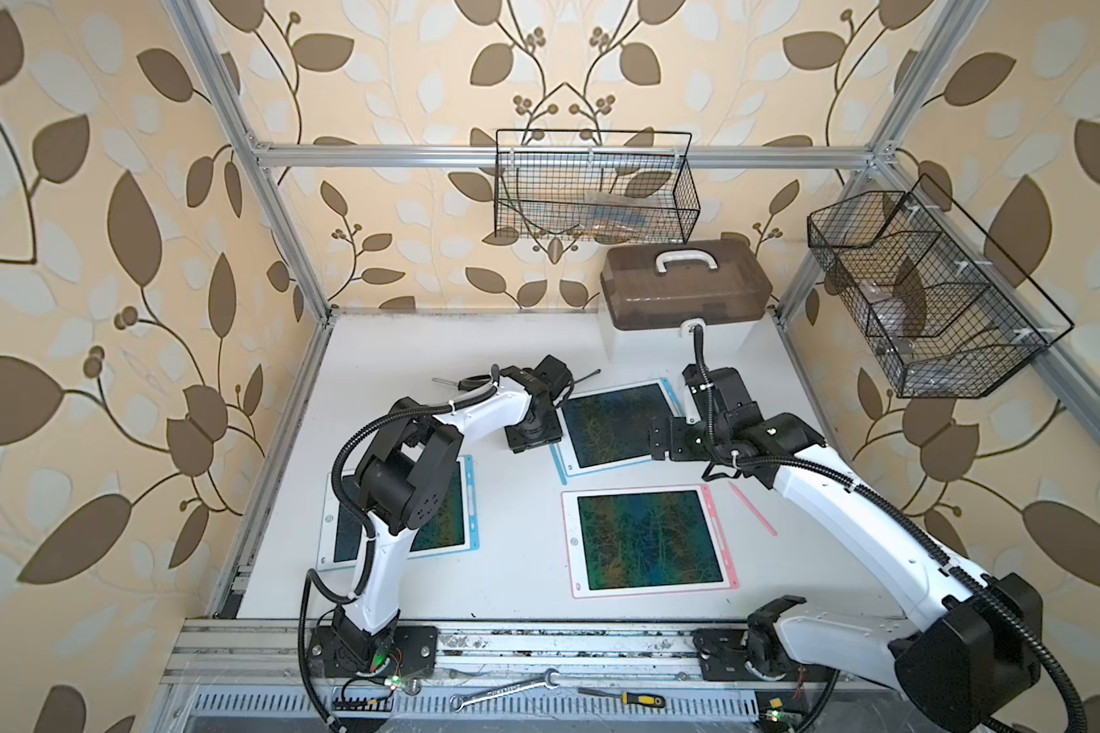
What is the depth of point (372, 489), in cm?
55.5
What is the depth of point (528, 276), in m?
1.189
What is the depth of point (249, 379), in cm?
97.0
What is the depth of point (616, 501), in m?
0.915
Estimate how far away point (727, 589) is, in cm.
82.2
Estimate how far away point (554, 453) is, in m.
0.986
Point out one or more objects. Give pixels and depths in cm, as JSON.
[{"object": "pink writing tablet", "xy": [672, 543], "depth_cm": 86.7}]
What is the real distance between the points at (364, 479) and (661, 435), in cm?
43.9
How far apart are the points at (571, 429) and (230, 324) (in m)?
0.691
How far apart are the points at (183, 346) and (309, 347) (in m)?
0.449
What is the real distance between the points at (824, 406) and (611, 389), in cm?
49.6
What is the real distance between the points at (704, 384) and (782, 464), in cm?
13.1
